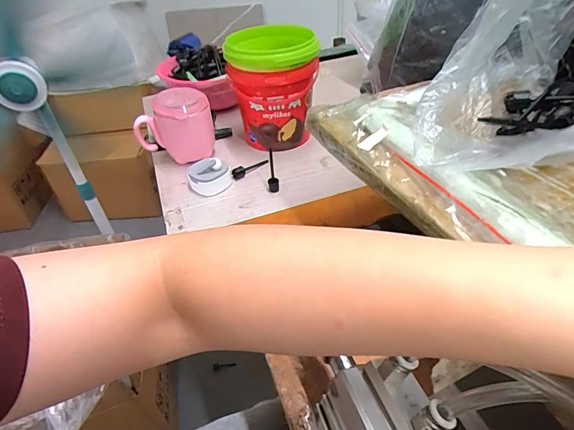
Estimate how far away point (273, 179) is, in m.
0.497
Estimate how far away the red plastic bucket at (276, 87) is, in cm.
57.6
